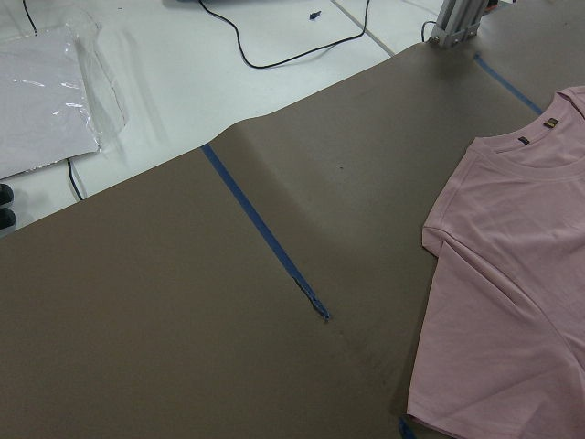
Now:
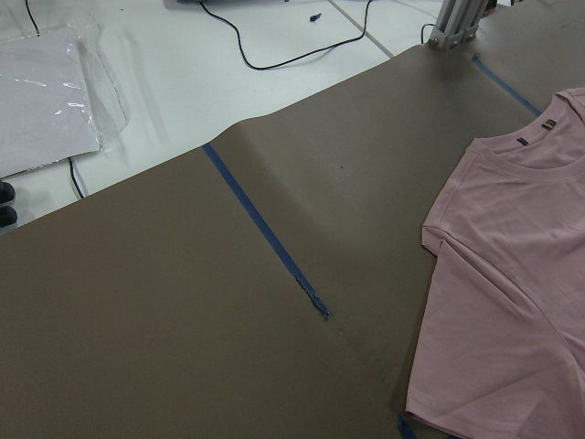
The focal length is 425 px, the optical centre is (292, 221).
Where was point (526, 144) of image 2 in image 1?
[527, 143]
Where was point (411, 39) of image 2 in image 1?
[412, 37]
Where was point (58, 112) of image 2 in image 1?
[57, 112]
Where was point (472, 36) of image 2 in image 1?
[473, 33]
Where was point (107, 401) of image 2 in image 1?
[106, 404]
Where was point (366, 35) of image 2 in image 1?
[366, 33]
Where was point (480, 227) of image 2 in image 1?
[481, 227]
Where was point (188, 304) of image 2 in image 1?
[188, 306]
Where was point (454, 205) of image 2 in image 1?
[455, 205]
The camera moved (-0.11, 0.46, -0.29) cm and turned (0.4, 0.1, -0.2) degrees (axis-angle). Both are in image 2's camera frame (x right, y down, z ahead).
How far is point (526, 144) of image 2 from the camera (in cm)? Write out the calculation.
Same point in image 1: (527, 143)
Lens distortion: small
Corrected for the turn = (527, 143) rotated by (-0.4, -0.1, 0.2) degrees = (526, 147)
Shift in y = 147 - 144 = 3 px, too small to triangulate
Estimated depth ~ 52.9 cm
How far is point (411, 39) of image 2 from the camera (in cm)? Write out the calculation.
Same point in image 1: (412, 37)
Lens distortion: small
Corrected for the turn = (412, 37) rotated by (-0.4, -0.1, 0.2) degrees = (411, 41)
Shift in y = 41 - 39 = 2 px, too small to triangulate
Estimated depth ~ 79.8 cm
